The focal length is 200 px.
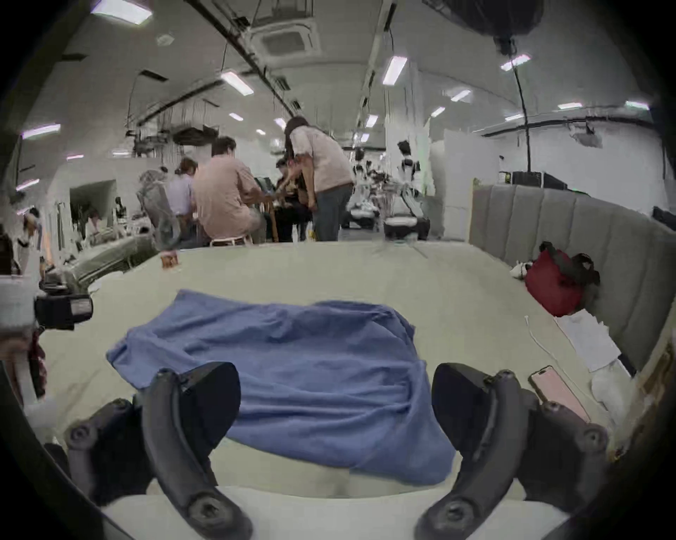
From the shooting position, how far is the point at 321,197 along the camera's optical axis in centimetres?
129.5

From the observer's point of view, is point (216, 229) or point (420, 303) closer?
point (420, 303)

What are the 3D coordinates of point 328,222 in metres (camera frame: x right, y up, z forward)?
(-0.067, 0.338, 1.375)

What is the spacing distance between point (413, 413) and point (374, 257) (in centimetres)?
64.4

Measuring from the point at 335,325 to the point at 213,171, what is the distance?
1509 mm

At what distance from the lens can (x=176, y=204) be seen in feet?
4.64

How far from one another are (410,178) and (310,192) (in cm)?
197.2

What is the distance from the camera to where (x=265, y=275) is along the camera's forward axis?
661 millimetres

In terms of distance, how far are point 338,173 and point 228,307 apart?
1124 mm

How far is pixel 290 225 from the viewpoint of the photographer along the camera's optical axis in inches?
82.02

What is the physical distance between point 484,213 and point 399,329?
86.0 cm

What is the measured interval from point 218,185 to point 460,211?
310.4 centimetres

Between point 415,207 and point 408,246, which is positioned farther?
point 415,207

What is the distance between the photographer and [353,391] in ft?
0.82

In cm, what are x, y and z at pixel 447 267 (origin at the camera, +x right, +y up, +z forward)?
(40.3, 1.2, 66.7)

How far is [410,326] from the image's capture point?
0.35 metres

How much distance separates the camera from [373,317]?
346 mm

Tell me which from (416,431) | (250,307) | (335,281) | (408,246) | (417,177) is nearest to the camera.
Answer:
(416,431)

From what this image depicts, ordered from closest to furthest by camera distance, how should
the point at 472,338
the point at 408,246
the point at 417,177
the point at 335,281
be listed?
the point at 472,338 → the point at 335,281 → the point at 408,246 → the point at 417,177

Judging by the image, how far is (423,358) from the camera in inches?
12.02

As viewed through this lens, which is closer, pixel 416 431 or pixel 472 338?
pixel 416 431

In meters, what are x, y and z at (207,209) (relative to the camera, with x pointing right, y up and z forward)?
(-0.975, 0.459, 1.255)

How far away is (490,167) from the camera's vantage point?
220.5cm
